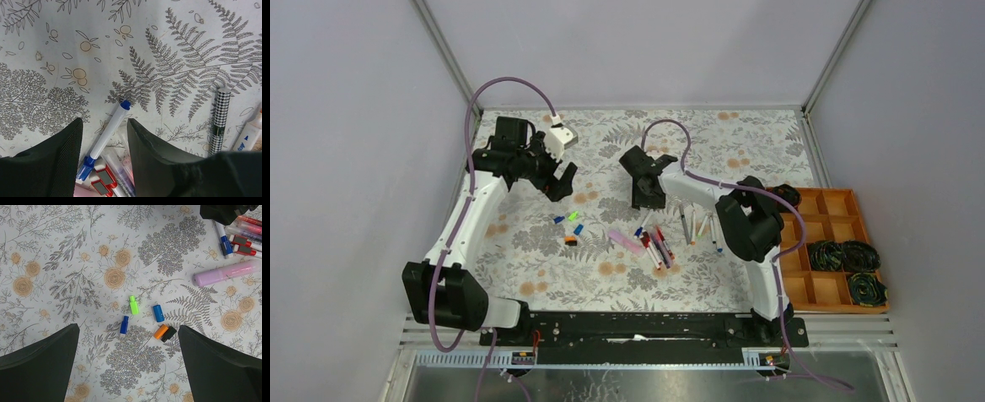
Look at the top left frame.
What's the fingertip-to-target distance if the target is the white pen @ 107,133? Reply in plain English.
Answer: Roughly 2.6 cm.
What's the fingertip-to-target distance if the target is the orange-tipped pen @ 252,131? Reply in plain English.
Answer: Roughly 13.6 cm.
